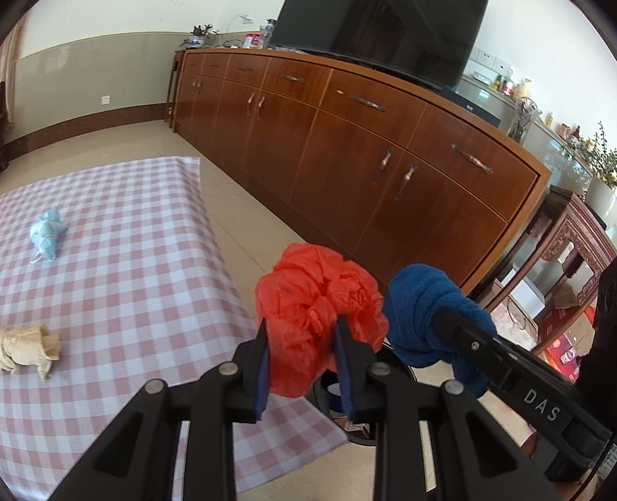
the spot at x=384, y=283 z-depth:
89.1 centimeters.
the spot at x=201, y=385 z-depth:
6.3 centimeters.
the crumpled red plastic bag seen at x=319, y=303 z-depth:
10.9 centimeters.
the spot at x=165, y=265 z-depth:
23.1 centimeters.
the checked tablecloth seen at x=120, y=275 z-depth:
20.2 centimeters.
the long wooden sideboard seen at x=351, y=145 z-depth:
80.2 centimeters.
